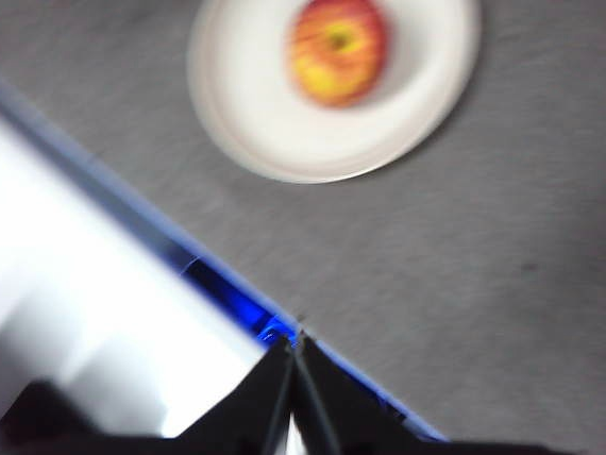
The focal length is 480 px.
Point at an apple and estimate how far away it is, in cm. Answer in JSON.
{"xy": [339, 36], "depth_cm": 31.5}
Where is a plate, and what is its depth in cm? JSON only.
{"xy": [289, 138], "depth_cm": 37.1}
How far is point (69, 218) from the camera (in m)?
0.403
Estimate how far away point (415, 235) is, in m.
0.346
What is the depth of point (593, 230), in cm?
32.2
